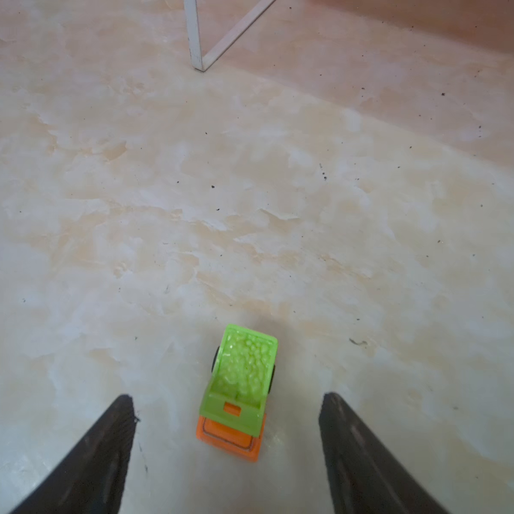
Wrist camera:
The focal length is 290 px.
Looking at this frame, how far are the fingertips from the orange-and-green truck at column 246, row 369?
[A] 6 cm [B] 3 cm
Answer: B
